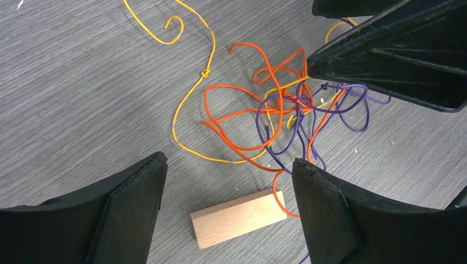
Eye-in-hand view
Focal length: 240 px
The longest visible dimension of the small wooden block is 6.8 centimeters.
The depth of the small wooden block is 18.0 centimeters.
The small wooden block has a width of 2.7 centimeters.
